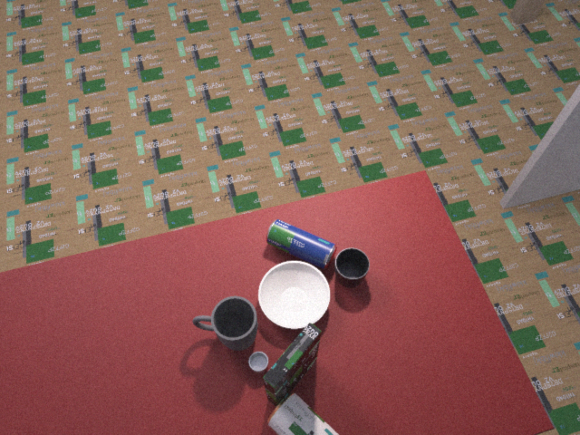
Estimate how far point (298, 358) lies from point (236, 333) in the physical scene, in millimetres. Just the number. 219
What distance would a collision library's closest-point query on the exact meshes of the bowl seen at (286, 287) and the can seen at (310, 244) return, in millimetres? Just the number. 9
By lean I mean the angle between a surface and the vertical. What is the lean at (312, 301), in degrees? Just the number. 60
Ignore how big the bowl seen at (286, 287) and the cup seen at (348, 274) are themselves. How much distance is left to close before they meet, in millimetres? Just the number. 23
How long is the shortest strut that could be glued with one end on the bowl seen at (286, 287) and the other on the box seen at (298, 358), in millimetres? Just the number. 36
